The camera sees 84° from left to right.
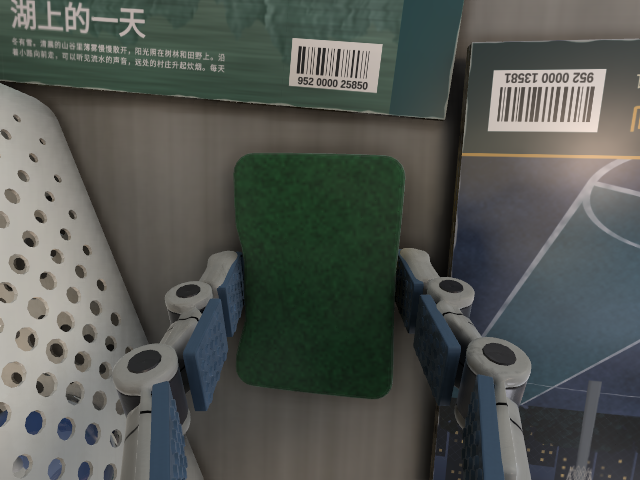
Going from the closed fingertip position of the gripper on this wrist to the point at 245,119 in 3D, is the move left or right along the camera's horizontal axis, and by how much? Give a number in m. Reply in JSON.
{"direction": "left", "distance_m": 0.034}

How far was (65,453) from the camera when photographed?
0.400 ft

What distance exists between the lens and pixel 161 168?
0.173 meters

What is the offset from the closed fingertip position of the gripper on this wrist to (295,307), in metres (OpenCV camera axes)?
(-0.010, 0.006, 0.001)

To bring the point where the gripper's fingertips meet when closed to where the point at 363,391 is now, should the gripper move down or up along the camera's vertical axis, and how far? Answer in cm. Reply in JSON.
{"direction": "down", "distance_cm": 3.9}

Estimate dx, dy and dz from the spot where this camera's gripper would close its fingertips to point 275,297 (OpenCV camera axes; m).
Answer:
(-0.017, 0.002, 0.002)

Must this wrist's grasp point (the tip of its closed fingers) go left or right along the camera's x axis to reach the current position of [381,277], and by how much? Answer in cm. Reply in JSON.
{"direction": "right", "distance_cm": 2.3}

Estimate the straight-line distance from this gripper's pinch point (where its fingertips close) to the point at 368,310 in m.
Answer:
0.020

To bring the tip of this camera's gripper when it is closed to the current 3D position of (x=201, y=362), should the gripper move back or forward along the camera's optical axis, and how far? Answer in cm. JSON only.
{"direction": "back", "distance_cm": 4.1}

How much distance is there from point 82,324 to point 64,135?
0.096 metres

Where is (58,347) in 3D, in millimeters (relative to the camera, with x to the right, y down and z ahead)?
(-144, 59, 196)

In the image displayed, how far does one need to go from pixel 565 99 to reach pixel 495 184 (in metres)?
0.039

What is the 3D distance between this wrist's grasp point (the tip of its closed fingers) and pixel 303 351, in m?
0.025

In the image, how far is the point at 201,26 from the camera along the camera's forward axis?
0.503 feet

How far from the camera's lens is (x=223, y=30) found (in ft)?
0.501

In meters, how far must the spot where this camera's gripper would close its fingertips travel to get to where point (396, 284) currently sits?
0.033

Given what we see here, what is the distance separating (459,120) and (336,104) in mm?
53

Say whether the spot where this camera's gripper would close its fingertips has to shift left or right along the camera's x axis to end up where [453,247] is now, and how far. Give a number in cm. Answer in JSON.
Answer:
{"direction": "right", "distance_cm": 5.5}

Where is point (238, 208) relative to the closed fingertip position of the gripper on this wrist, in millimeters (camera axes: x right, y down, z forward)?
(-31, -33, -2)

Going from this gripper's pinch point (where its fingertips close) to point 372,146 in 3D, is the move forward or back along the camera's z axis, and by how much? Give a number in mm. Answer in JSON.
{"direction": "forward", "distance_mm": 20}
